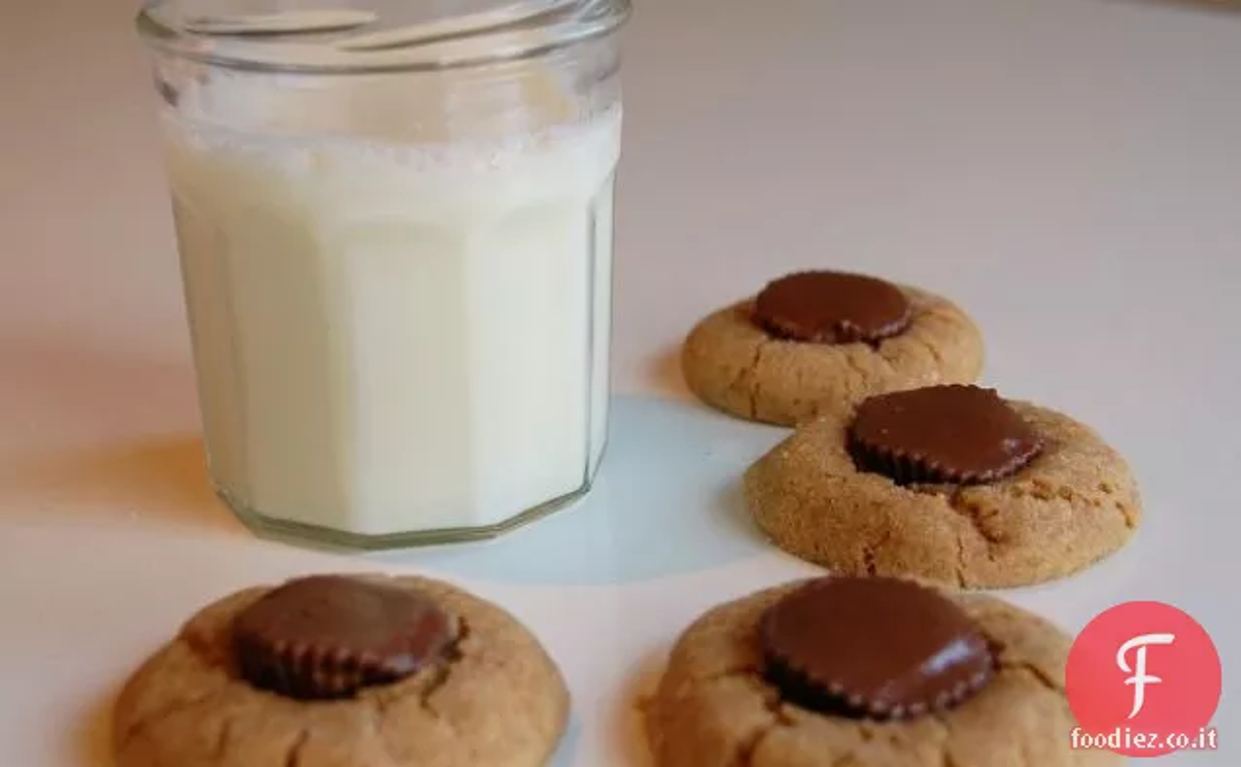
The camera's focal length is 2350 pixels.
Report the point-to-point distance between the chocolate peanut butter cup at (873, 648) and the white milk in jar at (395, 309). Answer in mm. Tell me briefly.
Straight line: 89 mm.
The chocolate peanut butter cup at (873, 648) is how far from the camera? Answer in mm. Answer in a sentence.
It's 306 mm away.
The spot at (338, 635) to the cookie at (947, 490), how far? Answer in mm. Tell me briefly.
Around 100 mm.
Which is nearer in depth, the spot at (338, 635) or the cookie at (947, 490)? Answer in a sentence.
It looks like the spot at (338, 635) is nearer.
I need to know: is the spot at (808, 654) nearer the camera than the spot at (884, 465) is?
yep
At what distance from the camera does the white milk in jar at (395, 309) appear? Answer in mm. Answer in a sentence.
That's 345 mm.
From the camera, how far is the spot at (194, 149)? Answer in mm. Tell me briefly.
Looks like 344 mm.
